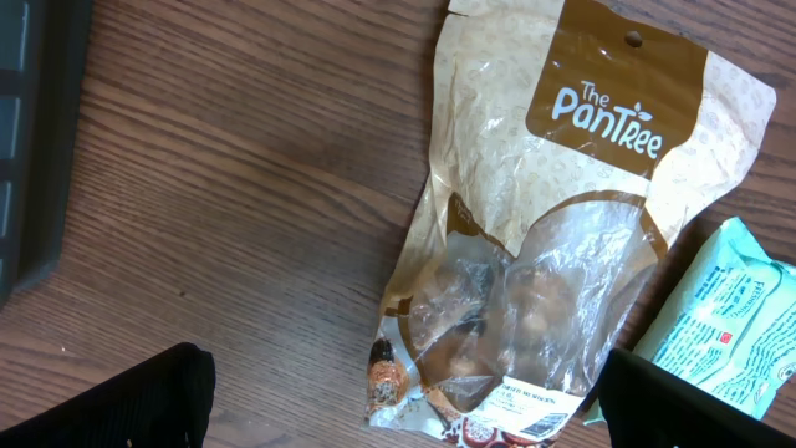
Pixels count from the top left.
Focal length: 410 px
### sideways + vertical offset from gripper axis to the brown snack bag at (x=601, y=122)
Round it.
0.08m right; 0.04m up.

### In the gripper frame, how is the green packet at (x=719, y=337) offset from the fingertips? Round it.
0.15m right; 0.06m down; 0.08m forward.

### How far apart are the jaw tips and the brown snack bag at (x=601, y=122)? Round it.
0.13m.

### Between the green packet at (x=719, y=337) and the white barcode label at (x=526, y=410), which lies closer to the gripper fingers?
The white barcode label.

